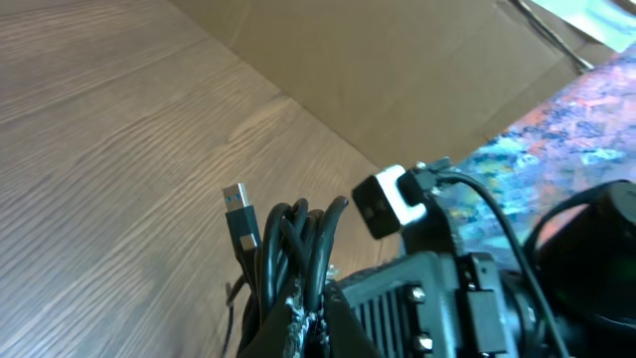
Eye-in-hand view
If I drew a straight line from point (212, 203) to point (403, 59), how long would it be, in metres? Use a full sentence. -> A string stretched from point (212, 203) to point (403, 59) would measure 0.474 m.
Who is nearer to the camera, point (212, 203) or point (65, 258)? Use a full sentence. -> Point (212, 203) and point (65, 258) differ in depth, and the closer of them is point (65, 258).
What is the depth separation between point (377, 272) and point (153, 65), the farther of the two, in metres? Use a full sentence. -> Along the viewing axis, point (153, 65) lies beyond point (377, 272) by 0.453 m.
